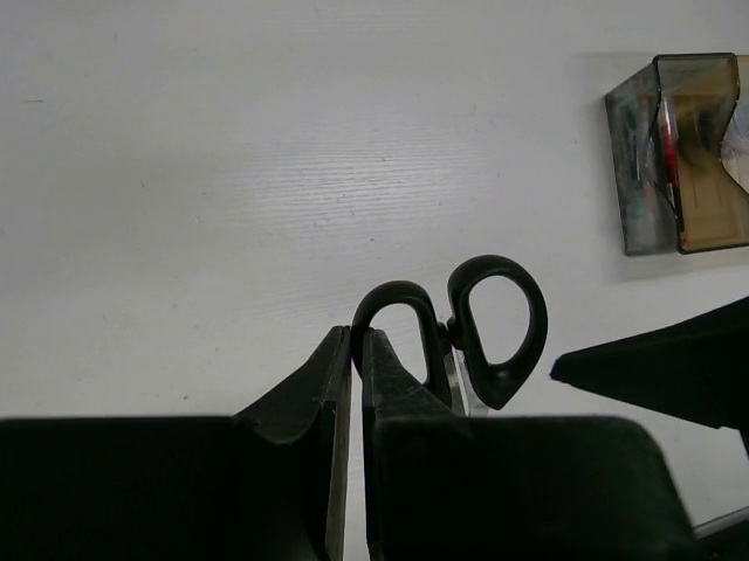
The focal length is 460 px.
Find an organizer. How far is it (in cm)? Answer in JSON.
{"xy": [680, 113], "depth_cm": 41.6}
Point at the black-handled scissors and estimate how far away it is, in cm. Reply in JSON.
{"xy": [495, 382], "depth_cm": 15.2}
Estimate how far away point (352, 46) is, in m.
0.349
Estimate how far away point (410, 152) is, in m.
0.359
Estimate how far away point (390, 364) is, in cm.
10.8
